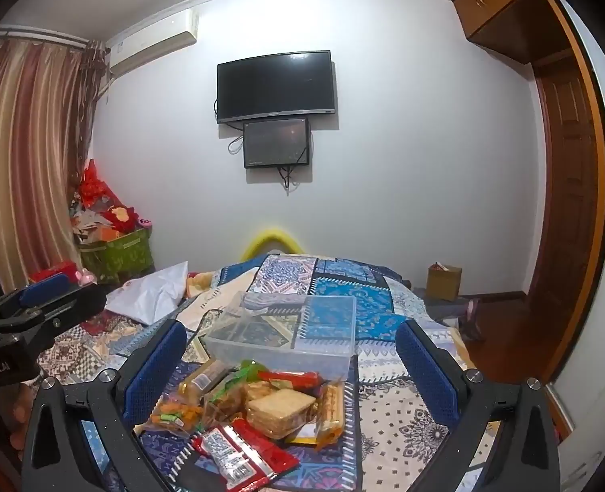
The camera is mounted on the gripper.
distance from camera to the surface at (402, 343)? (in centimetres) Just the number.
10.1
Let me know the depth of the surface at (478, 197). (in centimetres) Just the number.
138.1
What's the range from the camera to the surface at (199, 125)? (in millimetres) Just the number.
1444
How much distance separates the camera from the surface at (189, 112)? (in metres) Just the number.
1.421
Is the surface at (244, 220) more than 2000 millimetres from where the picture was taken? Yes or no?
no
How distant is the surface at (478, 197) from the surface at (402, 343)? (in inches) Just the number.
70.1
